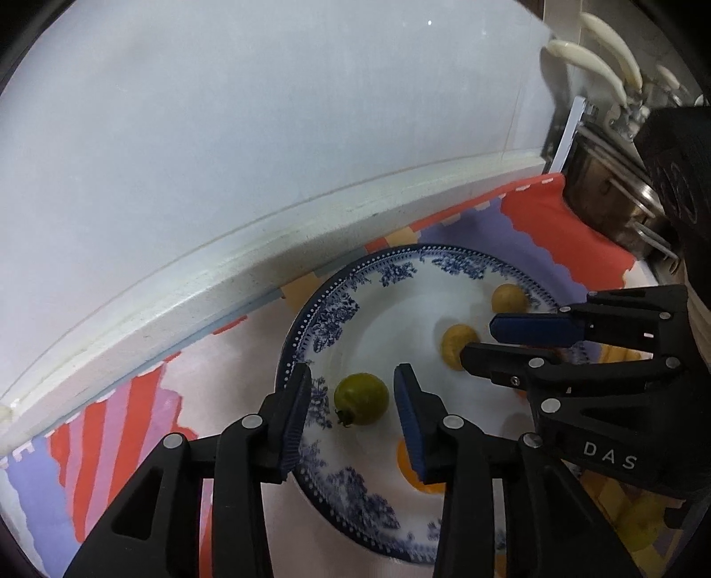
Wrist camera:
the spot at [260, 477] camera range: 6.5 centimetres
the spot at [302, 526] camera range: 10.8 centimetres
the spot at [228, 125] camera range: 10.3 centimetres
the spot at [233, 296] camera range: 16.4 centimetres
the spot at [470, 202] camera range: 24.1 centimetres
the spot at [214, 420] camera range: 14.0 centimetres
